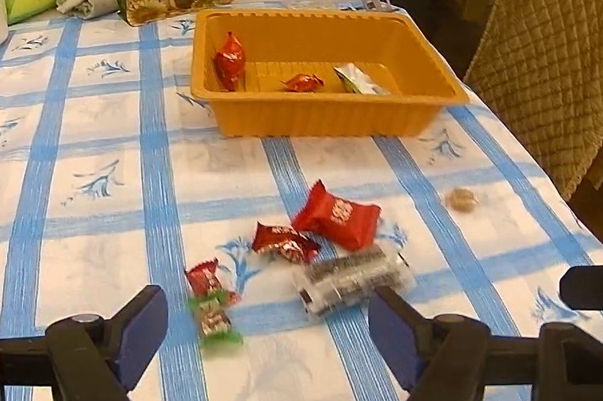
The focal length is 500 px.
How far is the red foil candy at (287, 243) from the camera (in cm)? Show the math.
Actual size ~ 5.2 cm
Endpoints: (254, 234), (318, 252)
Size in pixels = sqrt((318 - 254)**2 + (252 - 234)**2) = 66 px
Depth = focal length * actual size / size in pixels = 500 * 5.2 / 66 = 39.4 cm
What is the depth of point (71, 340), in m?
0.087
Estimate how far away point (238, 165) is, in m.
0.471
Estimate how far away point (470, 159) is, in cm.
49.8
